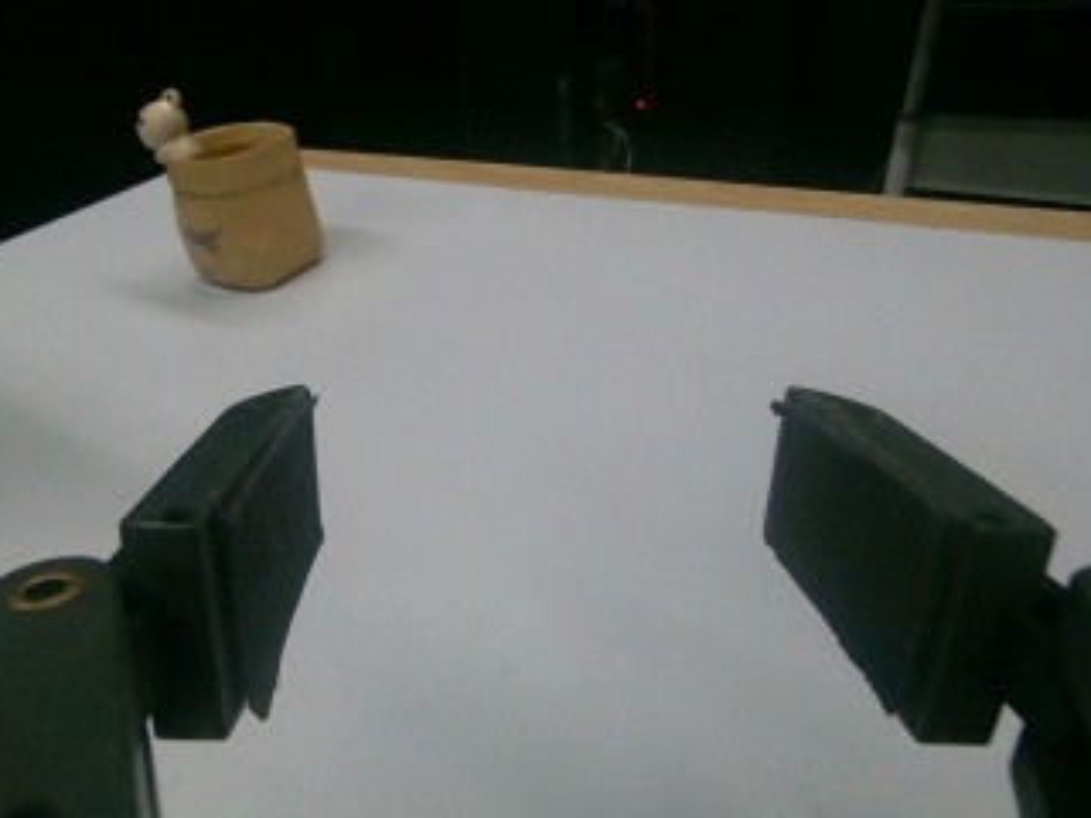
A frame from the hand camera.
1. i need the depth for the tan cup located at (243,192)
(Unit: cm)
39.5 centimeters
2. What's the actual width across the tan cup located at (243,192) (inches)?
3.0 inches
